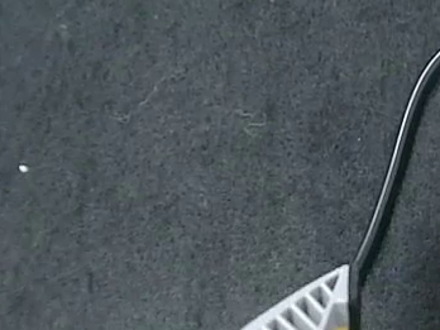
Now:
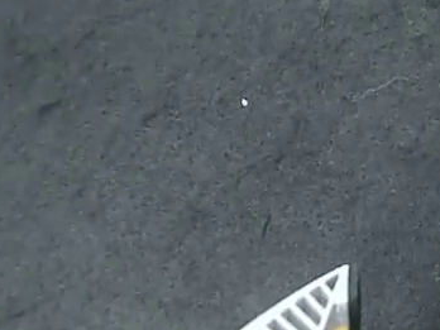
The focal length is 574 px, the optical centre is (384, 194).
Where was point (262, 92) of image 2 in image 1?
[37, 151]
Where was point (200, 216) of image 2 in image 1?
[23, 301]
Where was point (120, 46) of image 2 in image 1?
out of view
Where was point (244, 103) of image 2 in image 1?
[23, 169]
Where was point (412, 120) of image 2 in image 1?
[195, 115]
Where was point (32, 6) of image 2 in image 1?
out of view
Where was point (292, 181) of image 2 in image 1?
[100, 227]
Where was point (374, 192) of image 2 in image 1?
[185, 204]
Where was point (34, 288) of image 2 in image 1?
out of view
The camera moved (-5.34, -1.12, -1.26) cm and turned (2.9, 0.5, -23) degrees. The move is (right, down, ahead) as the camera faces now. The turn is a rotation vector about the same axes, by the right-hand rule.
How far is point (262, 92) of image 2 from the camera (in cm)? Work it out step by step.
Match in image 1: (37, 151)
Lens distortion: small
Corrected for the turn = (37, 151) rotated by (-2.9, -0.5, 23) degrees = (72, 47)
Shift in x = 72 - 262 = -190 px
Pixels from centre = 72 - 384 = -312 px
Depth = (focal length * move right - pixels from centre * move ahead) / shift = (574 * (-5.34) - (-312) * (-1.26)) / (-190) = (-3065.16 - 393.12) / (-190) = -3458.28 / (-190) = 18.2 cm
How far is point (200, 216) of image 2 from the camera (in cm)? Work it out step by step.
Match in image 1: (23, 301)
Lens distortion: small
Corrected for the turn = (23, 301) rotated by (-2.9, -0.5, 23) degrees = (-5, 178)
Shift in x = -5 - 200 = -205 px
Pixels from centre = -5 - 384 = -389 px
Depth = (focal length * move right - pixels from centre * move ahead) / shift = (574 * (-5.34) - (-389) * (-1.26)) / (-205) = (-3065.16 - 490.14) / (-205) = -3555.3 / (-205) = 17.3 cm
